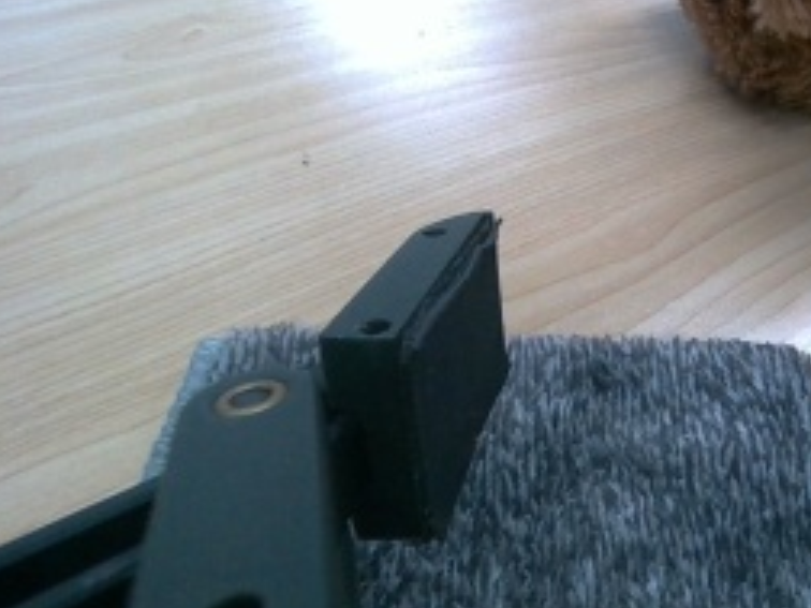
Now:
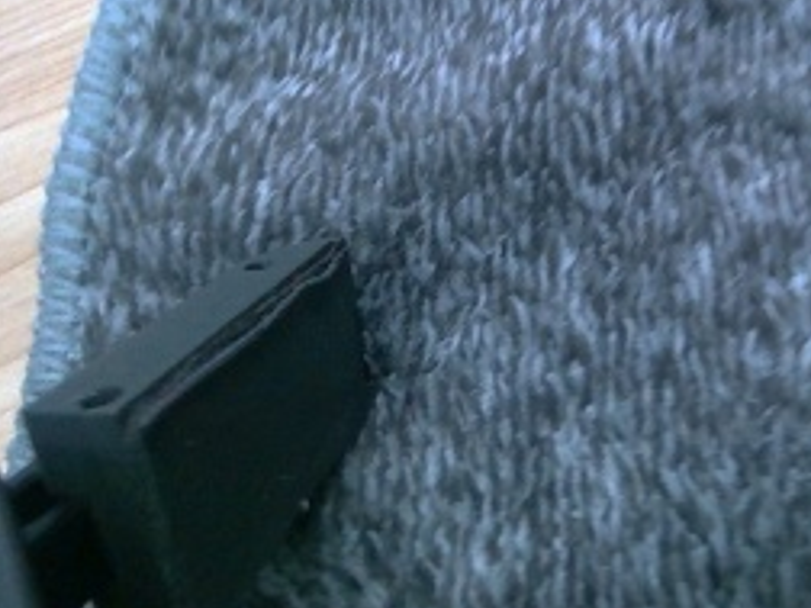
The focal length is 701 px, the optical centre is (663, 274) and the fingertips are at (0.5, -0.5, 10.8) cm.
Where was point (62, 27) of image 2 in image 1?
[102, 374]
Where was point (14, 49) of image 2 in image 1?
[64, 391]
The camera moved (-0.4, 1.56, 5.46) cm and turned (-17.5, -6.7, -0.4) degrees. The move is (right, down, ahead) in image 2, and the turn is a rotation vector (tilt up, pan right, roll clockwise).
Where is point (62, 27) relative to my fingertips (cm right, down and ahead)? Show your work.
In image 1: (102, 374)
Lens distortion: small
With the camera's turn undone = (102, 374) rotated by (17.5, 6.7, 0.4) degrees = (224, 155)
Parallax in x = 224 - 62 = 162 px
Pixels from centre = 224 - 663 = -439 px
Depth = (focal length · move right - pixels from centre · move ahead) / parallax = (701 · (-0.4) - (-439) · 5.46) / 162 = (-280.4 - (-2396.94)) / 162 = 2116.54 / 162 = 13.1 cm
Right of the camera = (x - centre x) · depth / focal length = (62 - 663) · 13.1 / 701 = -11.2 cm
Down from the camera = (y - centre y) · depth / focal length = (27 - 274) · 13.1 / 701 = -4.6 cm
Offset = (right, down, depth) - fingertips = (-11.2, -4.6, 13.1) - (0.5, -0.5, 10.8) = (-11.7, -4.1, 2.3) cm
Would the fingertips close on that exact spot? no
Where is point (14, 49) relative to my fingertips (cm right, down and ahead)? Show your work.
In image 1: (64, 391)
Lens distortion: small
With the camera's turn undone = (64, 391) rotated by (17.5, 6.7, 0.4) degrees = (195, 171)
Parallax in x = 195 - 14 = 181 px
Pixels from centre = 195 - 663 = -468 px
Depth = (focal length · move right - pixels from centre · move ahead) / parallax = (701 · (-0.4) - (-468) · 5.46) / 181 = (-280.4 - (-2555.28)) / 181 = 2274.88 / 181 = 12.6 cm
Right of the camera = (x - centre x) · depth / focal length = (14 - 663) · 12.6 / 701 = -11.7 cm
Down from the camera = (y - centre y) · depth / focal length = (49 - 274) · 12.6 / 701 = -4.0 cm
Offset = (right, down, depth) - fingertips = (-11.7, -4.0, 12.6) - (0.5, -0.5, 10.8) = (-12.2, -3.5, 1.8) cm
Would the fingertips close on that exact spot? no
